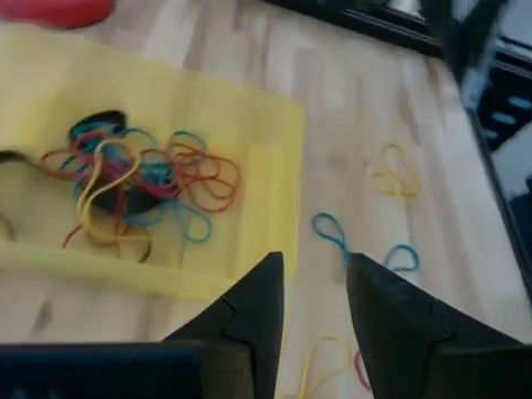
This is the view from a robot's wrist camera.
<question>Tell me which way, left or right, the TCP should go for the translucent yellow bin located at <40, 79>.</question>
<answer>left</answer>
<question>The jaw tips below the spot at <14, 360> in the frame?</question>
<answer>no</answer>
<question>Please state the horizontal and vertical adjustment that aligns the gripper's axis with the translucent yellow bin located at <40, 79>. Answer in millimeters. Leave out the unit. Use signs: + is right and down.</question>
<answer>-230, -52</answer>
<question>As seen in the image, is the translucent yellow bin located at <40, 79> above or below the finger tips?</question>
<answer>above</answer>
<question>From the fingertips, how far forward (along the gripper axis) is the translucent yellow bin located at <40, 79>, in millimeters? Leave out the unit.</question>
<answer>245</answer>
